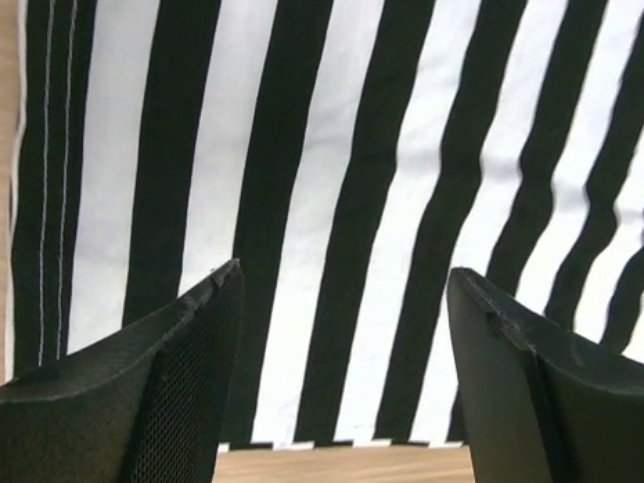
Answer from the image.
Point <344, 332> is how far from the camera, in meters? No need to be exact. Digits only. 0.24
How far is point <409, 69> from me, looking through this camera, in meters? No need to be exact. Digits only. 0.21
What's the distance from my viewpoint to point <83, 87>, in meters? No need to be exact. Digits only. 0.19
How far off is point <46, 58> from whoever took this picture, in meters? No need to be exact. Digits only. 0.18
Please report the distance between the lens and point <128, 22>. Measure in meters. No need to be exact. Digits only. 0.18
Find the distance between point <97, 223> and the camera. Measure in meters. No need to be exact. Digits only. 0.20
is the camera less than 0.1 metres away from point <376, 222>
Reply YES or NO. NO
